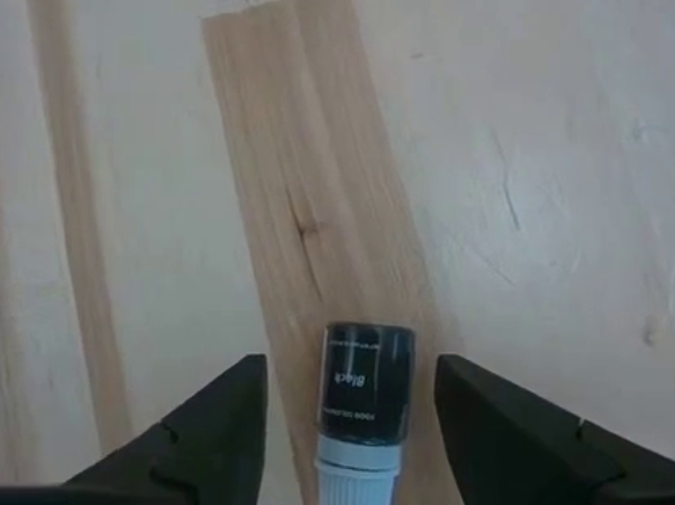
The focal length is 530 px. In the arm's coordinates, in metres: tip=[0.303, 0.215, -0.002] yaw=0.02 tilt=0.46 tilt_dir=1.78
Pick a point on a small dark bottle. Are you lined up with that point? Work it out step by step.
Small dark bottle: pixel (361, 419)
Where the gripper would land: (353, 374)
Error right in the image ~ 0.001 m
Error up in the image ~ -0.009 m
Image right, in the arm's axes = (cos(yaw), sin(yaw)) = (cos(0.02), sin(0.02)) = (1.000, 0.020)
Image up, in the arm's axes = (-sin(yaw), cos(yaw)) = (-0.020, 1.000)
Move = error right * image right + error up * image up = 0.001 * (1.000, 0.020) + (-0.009) * (-0.020, 1.000) = (0.001, -0.009) m
New position = tip + move = (0.303, 0.215) + (0.001, -0.009) = (0.304, 0.206) m
Length of the move = sqrt(0.001**2 + (-0.009)**2) = 0.009 m
Lined up (within 0.02 m)? 0.009 < 0.02, so yes
